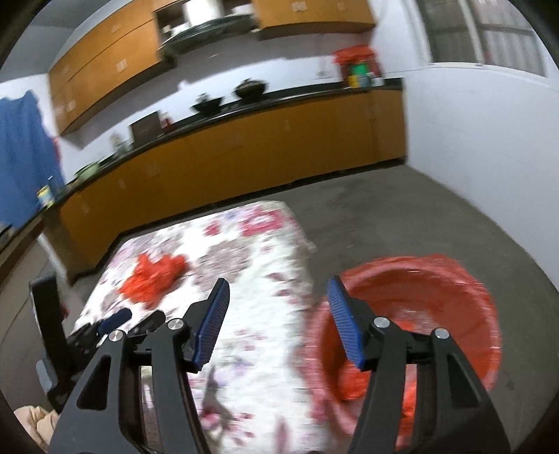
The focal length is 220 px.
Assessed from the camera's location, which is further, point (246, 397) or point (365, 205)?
point (365, 205)

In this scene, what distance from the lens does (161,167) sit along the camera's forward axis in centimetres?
160.7

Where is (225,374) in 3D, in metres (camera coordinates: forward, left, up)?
(0.225, 0.068, -0.190)

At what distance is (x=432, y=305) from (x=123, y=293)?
0.650m

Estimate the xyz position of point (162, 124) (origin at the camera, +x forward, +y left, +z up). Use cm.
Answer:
(187.9, 124.0, 109.9)

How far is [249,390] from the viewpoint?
202 millimetres

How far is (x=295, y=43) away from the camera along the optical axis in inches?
63.40

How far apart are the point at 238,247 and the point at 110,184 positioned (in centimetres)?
196.3

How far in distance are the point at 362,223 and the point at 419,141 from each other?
108.9 centimetres

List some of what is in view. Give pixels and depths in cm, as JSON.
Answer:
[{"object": "red bin", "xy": [419, 314], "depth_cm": 32.6}, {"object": "cloth", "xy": [258, 335], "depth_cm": 27.0}, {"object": "crumpled bag", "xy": [153, 279], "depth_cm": 36.3}]

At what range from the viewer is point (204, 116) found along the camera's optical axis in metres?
1.696

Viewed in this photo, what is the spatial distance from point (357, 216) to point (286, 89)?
1.491 m

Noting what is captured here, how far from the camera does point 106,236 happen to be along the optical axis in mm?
1639

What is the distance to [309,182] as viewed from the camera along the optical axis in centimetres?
188.2

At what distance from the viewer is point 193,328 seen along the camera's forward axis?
0.075 m

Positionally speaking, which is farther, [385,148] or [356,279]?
[385,148]

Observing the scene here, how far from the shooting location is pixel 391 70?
1.447 m

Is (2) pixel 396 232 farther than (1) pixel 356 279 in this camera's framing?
Yes
